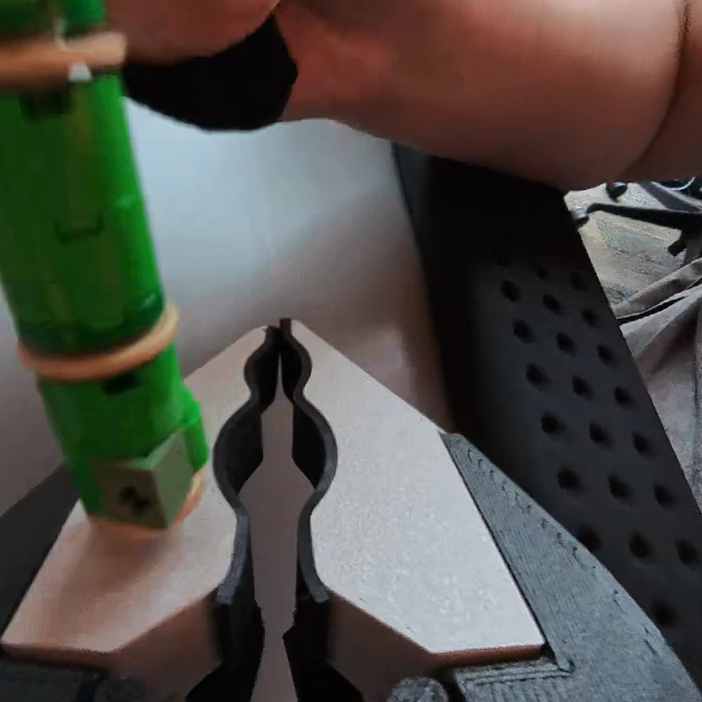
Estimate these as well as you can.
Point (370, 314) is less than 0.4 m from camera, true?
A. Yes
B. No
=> A
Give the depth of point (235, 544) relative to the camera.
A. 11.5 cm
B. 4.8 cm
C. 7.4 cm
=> C
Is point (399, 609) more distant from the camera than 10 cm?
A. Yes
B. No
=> B
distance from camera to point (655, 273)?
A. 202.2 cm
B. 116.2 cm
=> A
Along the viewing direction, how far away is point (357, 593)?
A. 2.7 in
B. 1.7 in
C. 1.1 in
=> A
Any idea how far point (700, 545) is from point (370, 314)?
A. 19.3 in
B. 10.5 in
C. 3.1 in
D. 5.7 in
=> D
